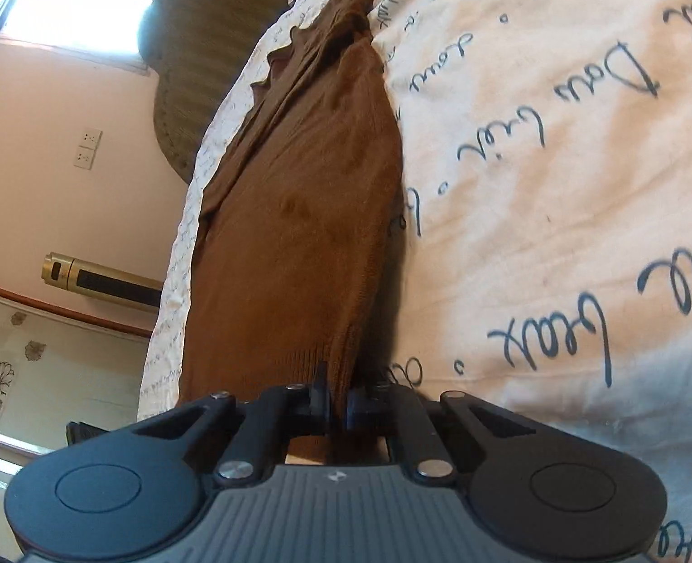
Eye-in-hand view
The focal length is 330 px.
### Can you measure pixel <425, 374> to pixel <145, 403>? Use inches.
~31.5in

### What's the range from the camera to pixel <419, 118>? Use inches.
Close to 5.7in.

### Estimate the distance from the camera to pixel <145, 403>. Use inches.
26.6in, roughly.

### Guess how far pixel <62, 327> is from the lens. Use inches.
44.7in.

### Which lies at a shorter distance from the camera: pixel <439, 304> or pixel <155, 129>?
That's pixel <439, 304>.

### Is pixel <506, 116> in excess of 6in from the lens? (Y/N)
N

